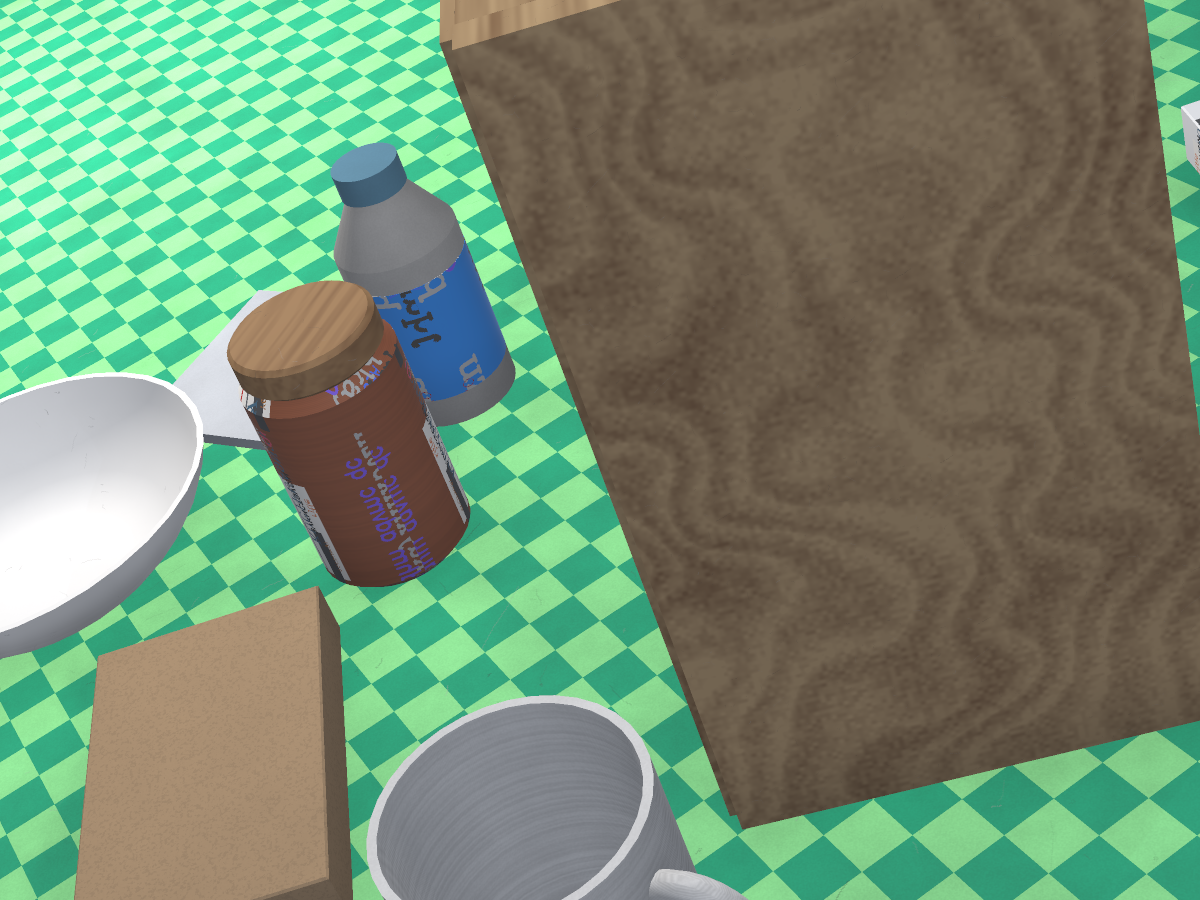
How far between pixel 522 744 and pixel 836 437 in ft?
0.430

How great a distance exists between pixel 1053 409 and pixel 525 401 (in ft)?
1.202

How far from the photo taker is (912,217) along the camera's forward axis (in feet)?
1.700

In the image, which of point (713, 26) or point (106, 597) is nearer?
point (713, 26)

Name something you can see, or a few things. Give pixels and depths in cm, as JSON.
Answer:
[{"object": "jar", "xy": [349, 433], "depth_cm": 75.9}]

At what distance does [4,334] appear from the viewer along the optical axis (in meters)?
1.077

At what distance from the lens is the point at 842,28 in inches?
19.04

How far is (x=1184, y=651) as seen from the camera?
0.622 m

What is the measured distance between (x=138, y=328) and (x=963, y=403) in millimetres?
597

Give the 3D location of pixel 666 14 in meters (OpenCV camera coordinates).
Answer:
(0.016, -0.106, 0.479)

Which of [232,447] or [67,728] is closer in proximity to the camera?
[67,728]

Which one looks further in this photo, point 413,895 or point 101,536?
point 101,536

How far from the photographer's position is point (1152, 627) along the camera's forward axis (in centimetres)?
61.5

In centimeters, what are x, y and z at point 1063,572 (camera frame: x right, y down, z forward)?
(14.1, 3.7, 59.9)

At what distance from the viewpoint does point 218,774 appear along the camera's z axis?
71.8 cm

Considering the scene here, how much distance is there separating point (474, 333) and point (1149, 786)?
372 mm

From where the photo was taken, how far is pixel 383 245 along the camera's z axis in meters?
0.837

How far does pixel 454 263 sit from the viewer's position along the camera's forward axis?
85.2 centimetres
